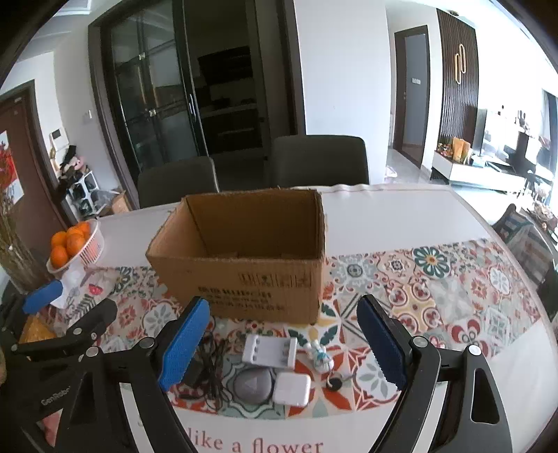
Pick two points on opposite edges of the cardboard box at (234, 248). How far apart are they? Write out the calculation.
Real span ≈ 20.8 cm
Endpoints: (231, 318), (238, 192)
Span in the image = √((238 − 231)² + (318 − 192)²) = 126 px
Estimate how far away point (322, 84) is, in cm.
106.7
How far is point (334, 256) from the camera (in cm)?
42.5
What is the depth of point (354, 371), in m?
0.25
